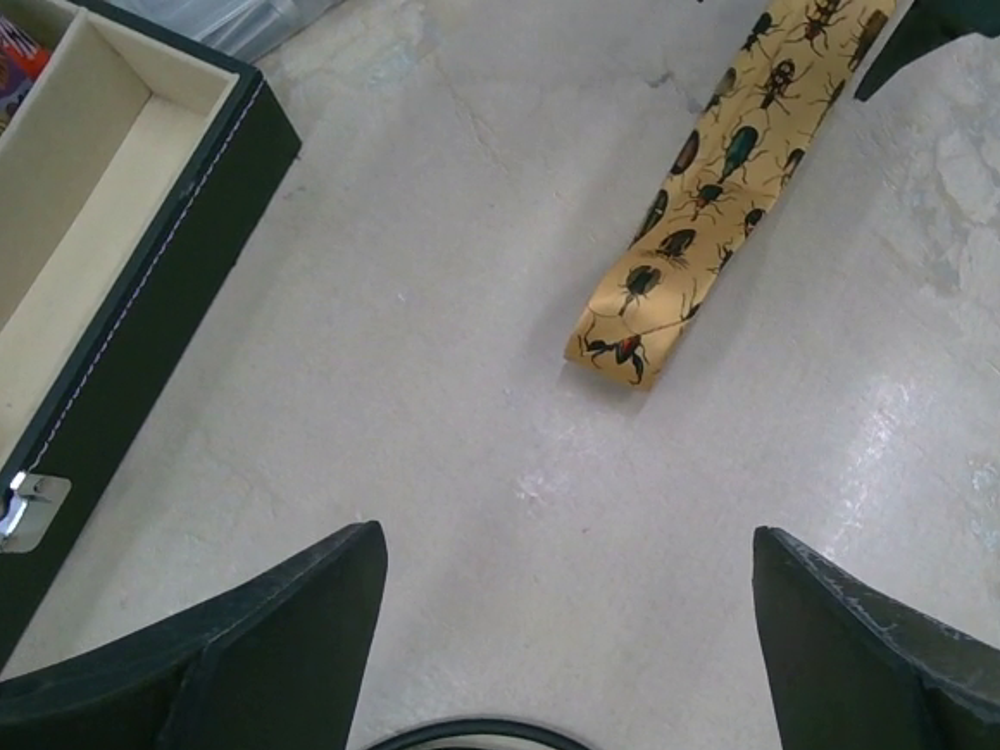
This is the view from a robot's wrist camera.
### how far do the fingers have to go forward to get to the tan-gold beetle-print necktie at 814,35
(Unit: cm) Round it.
26

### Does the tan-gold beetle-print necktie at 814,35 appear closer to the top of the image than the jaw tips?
yes

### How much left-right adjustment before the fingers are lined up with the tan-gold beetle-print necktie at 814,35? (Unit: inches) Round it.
right by 4

